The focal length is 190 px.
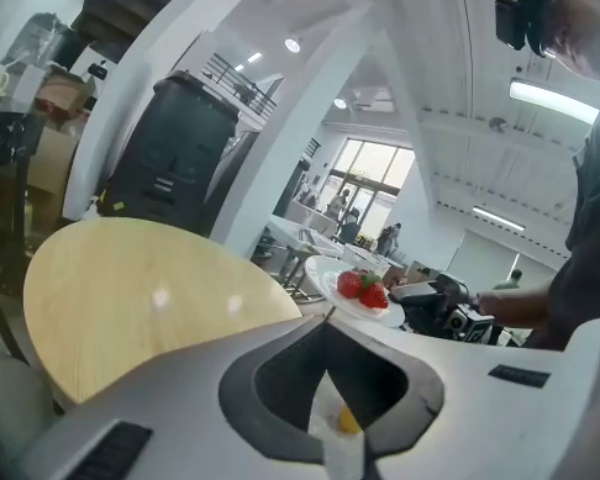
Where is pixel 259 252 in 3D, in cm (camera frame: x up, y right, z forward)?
(-10.5, -33.7, 157.8)

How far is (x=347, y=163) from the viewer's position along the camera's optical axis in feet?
16.52

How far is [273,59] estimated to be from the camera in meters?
4.03

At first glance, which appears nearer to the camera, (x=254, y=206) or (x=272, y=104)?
(x=254, y=206)

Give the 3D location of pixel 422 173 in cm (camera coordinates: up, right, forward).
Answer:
(123.3, 227.6, 286.5)

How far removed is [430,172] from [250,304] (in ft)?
12.50

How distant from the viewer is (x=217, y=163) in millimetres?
1102

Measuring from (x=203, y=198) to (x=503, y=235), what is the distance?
5.64 metres

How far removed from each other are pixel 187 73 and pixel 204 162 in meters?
0.50

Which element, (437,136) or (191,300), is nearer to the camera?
(191,300)

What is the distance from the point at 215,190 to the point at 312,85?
1038 mm

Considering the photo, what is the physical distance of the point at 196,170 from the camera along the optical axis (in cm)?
101.4

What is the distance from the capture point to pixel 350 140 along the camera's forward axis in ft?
16.59

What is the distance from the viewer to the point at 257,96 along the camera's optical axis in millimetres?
5144

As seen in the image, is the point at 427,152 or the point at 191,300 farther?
the point at 427,152

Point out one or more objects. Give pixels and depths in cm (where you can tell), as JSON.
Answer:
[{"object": "plate", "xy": [326, 278], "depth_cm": 24.7}, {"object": "table", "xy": [132, 300]}]

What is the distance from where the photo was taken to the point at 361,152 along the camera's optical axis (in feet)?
15.86

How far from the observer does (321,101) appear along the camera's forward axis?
2.926 ft
